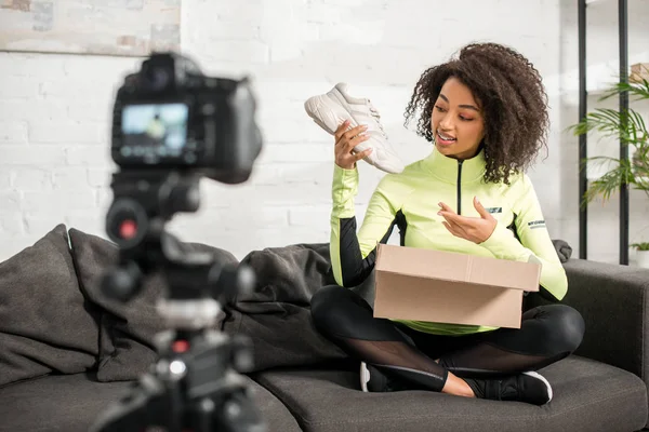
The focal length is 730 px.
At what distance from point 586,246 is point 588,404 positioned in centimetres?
151

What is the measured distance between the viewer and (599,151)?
3.26m

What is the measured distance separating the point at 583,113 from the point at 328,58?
1.17 metres

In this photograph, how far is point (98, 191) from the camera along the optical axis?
2475 mm

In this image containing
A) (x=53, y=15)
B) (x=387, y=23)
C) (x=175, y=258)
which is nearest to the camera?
(x=175, y=258)

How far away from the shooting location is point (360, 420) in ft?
5.29

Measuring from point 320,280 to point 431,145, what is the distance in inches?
39.1

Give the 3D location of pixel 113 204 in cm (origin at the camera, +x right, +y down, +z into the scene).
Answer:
(-23, -1, 78)

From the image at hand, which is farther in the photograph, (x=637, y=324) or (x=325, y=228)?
(x=325, y=228)

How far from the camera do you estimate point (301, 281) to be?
2.13 metres

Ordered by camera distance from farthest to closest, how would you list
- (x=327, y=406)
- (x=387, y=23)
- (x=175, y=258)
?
(x=387, y=23)
(x=327, y=406)
(x=175, y=258)

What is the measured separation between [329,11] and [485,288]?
141 cm

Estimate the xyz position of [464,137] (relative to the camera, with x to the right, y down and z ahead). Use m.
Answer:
(0.37, -0.21, 1.92)

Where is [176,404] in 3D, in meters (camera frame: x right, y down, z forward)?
(-0.16, 0.20, 0.77)

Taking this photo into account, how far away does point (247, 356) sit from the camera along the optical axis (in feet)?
2.71

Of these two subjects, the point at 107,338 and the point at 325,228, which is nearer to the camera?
the point at 107,338

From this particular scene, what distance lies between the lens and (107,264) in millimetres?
2002

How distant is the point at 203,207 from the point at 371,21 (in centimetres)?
96

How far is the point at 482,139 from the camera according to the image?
2.01 m

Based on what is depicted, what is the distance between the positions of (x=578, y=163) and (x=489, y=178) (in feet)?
4.52

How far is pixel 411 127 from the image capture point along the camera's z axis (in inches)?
113

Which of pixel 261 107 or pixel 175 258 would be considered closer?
pixel 175 258

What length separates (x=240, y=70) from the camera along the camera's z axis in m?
2.62
